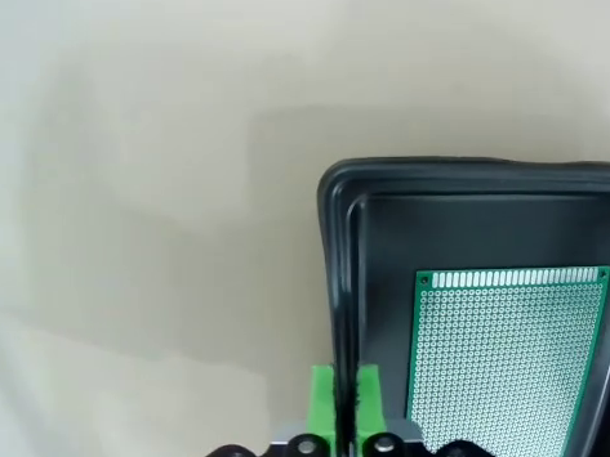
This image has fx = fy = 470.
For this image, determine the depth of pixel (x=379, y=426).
About 0.110 metres from the camera.

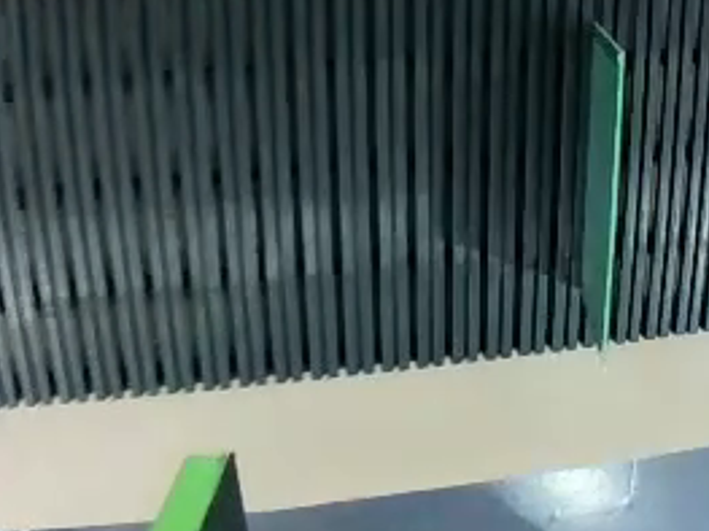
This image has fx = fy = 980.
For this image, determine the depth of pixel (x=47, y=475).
About 0.447 metres from the camera.

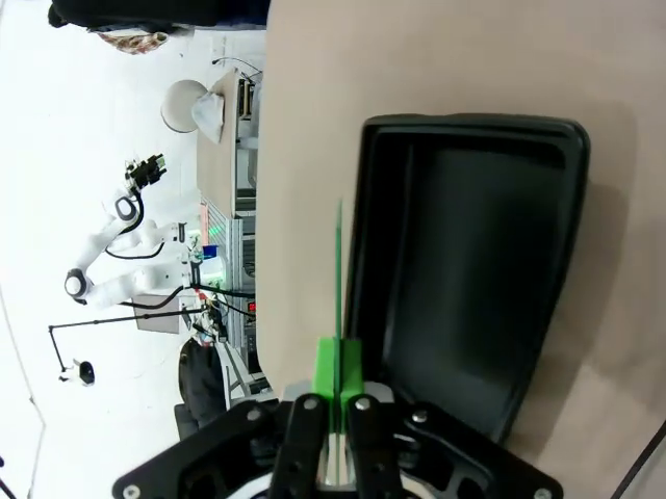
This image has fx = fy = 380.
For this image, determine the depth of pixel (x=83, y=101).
About 2.237 metres from the camera.

